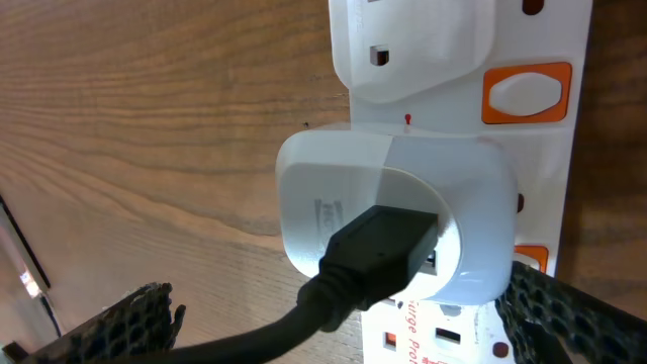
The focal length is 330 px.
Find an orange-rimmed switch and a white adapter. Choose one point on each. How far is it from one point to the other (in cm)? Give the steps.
Orange-rimmed switch: pixel (526, 93), depth ≈ 8.9 cm
White adapter: pixel (410, 164), depth ≈ 7.9 cm
Offset across the image ≈ 4.0 cm
Depth offset = 8.9 − 7.9 = 1.0 cm
Straight-line distance = √(offset across the image² + depth offset²) = √(4.0² + 1.0²) = 4.1 cm
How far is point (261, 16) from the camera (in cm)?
15.2
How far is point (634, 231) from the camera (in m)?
0.107
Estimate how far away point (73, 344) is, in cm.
6.4
